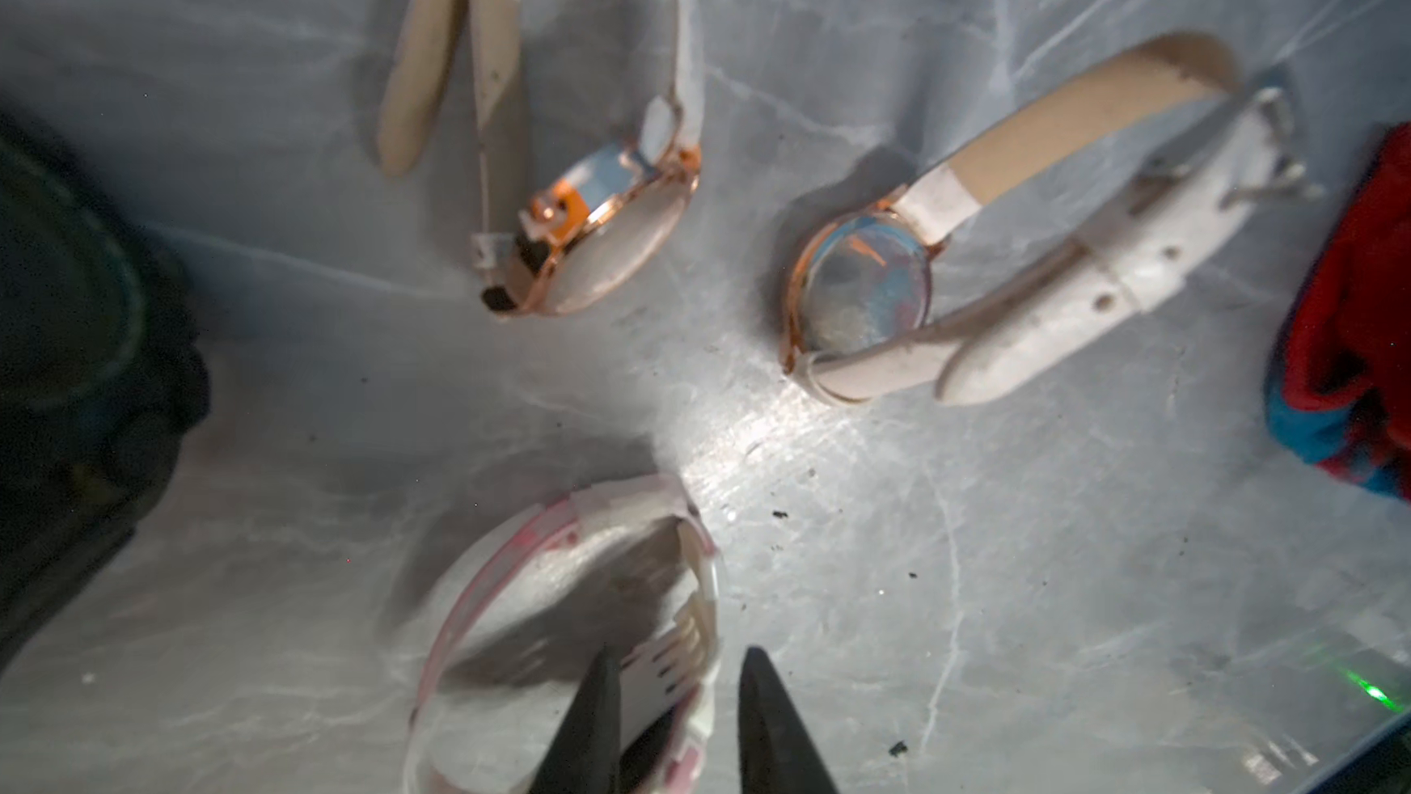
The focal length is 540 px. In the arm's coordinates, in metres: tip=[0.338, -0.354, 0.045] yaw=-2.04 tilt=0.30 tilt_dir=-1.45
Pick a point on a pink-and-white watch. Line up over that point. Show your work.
Pink-and-white watch: pixel (621, 500)
Where the gripper would land: (675, 647)
Offset right in the image: about -0.008 m
Offset up in the image: about 0.025 m
Image right, in the arm's axes = (cos(yaw), sin(yaw)) = (cos(-2.04), sin(-2.04)) = (-0.452, -0.892)
Image up, in the arm's axes = (-sin(yaw), cos(yaw)) = (0.892, -0.452)
Move = offset right * image right + offset up * image up = -0.008 * (-0.452, -0.892) + 0.025 * (0.892, -0.452) = (0.026, -0.004) m
New position = tip + move = (0.338, -0.354) + (0.026, -0.004) = (0.364, -0.358) m
Length of the move = sqrt(0.026^2 + (-0.004)^2) = 0.026 m
Lined up already (within 0.02 m)? 0.026 >= 0.02, so no
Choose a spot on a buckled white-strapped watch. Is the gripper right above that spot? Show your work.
Buckled white-strapped watch: pixel (861, 291)
Where the gripper would land: (675, 647)
Offset right in the image: about 0.038 m
Offset up in the image: about 0.060 m
Image right, in the arm's axes = (cos(yaw), sin(yaw)) = (cos(-2.04), sin(-2.04)) = (-0.452, -0.892)
Image up, in the arm's axes = (-sin(yaw), cos(yaw)) = (0.892, -0.452)
Move = offset right * image right + offset up * image up = 0.038 * (-0.452, -0.892) + 0.060 * (0.892, -0.452) = (0.036, -0.061) m
New position = tip + move = (0.338, -0.354) + (0.036, -0.061) = (0.374, -0.415) m
Length of the move = sqrt(0.036^2 + (-0.061)^2) = 0.071 m
Lined up (within 0.02 m)? 0.071 >= 0.02, so no
